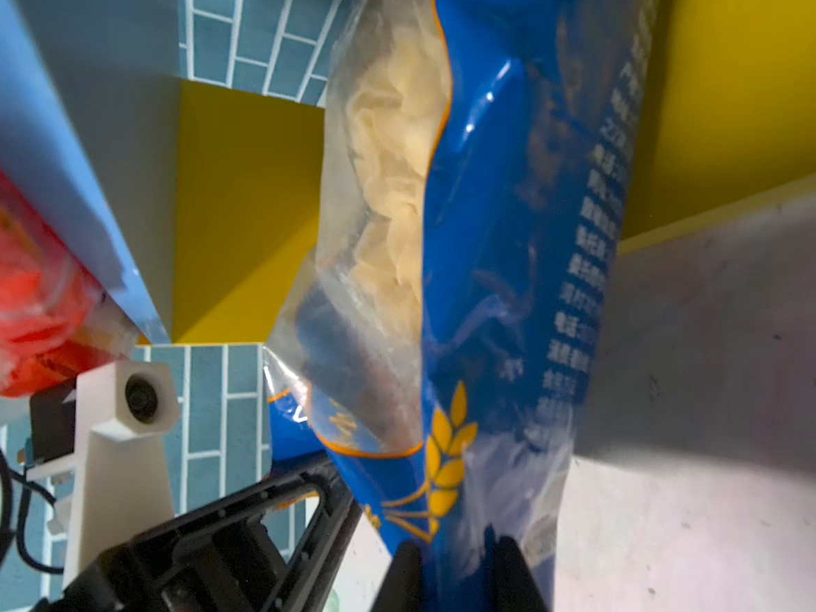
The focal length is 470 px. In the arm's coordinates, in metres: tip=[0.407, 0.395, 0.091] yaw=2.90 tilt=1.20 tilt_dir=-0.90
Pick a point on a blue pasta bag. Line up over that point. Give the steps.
Blue pasta bag: pixel (529, 72)
Going straight down, the gripper lands at: (686, 509)
Offset right in the image ≈ 0.025 m (measured parallel to the ground, though from here the point appears left of the landing spot)
Offset up in the image ≈ 0.087 m
Image right, in the arm's axes = (cos(yaw), sin(yaw)) = (cos(2.90), sin(2.90)) = (-0.971, 0.239)
Image up, in the arm's axes = (-sin(yaw), cos(yaw)) = (-0.239, -0.971)
Move = offset right * image right + offset up * image up = 0.025 * (-0.971, 0.239) + 0.087 * (-0.239, -0.971) = (-0.045, -0.079) m
Goal = tip + move = (0.407, 0.395) + (-0.045, -0.079) = (0.362, 0.316) m
Length of the move = sqrt((-0.045)^2 + (-0.079)^2) = 0.091 m
Lined up before moving (within 0.02 m)? 0.091 >= 0.02, so no
